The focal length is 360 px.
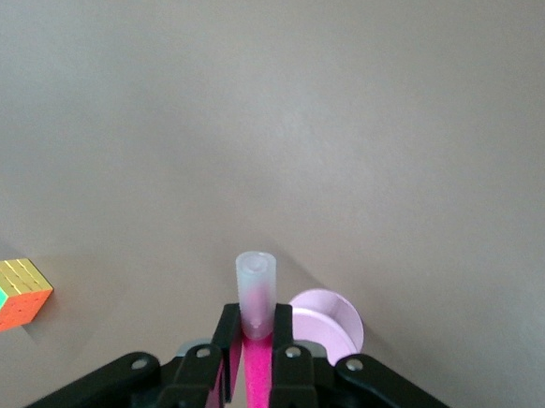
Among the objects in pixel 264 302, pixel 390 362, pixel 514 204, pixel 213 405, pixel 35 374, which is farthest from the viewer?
pixel 35 374

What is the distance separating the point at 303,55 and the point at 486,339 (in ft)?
1.05

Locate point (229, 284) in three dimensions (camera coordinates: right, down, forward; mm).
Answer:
(-45, 87, 389)

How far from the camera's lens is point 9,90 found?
498 millimetres

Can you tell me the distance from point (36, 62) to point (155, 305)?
36.2 centimetres

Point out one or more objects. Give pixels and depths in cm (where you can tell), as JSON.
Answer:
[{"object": "colour cube", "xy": [14, 295], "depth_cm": 41.6}, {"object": "pink cup", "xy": [338, 317]}, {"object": "pink marker", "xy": [257, 298], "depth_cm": 14.2}]

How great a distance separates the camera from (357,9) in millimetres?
358

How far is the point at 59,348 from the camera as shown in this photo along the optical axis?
0.46 meters

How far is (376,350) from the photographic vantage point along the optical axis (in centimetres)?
34.1

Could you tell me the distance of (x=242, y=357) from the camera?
0.763 ft

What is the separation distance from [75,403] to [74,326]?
0.42 meters

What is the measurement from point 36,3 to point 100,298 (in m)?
0.40

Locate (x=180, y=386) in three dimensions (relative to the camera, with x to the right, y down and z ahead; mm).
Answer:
(-24, 48, 95)

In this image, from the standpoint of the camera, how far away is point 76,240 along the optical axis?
17.88 inches

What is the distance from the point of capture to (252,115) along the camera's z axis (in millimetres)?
389

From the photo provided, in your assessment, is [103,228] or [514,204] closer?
[514,204]

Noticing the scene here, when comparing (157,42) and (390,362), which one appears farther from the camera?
(157,42)

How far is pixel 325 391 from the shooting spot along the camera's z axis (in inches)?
4.24
